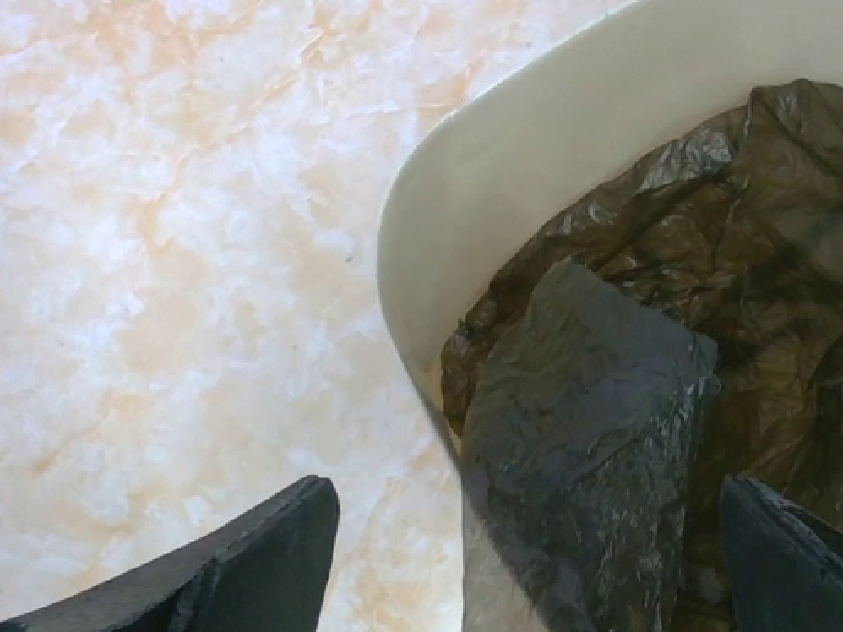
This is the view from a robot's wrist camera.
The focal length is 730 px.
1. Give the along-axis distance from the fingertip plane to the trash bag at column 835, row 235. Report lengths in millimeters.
Roughly 138 mm.
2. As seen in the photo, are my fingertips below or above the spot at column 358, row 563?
Above.
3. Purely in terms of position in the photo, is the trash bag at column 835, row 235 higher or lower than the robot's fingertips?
Higher.
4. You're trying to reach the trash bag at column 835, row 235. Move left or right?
Right.
